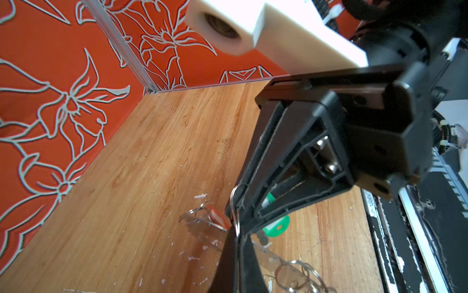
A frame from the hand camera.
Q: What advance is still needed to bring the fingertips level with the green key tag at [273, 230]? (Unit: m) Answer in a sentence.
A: Measured along the approach axis, the fingertips are short of the green key tag at [273, 230] by 0.019 meters.
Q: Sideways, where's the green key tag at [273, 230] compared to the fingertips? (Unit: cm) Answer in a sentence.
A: The lateral move that lines the hand up with the green key tag at [273, 230] is 2.7 centimeters to the right.
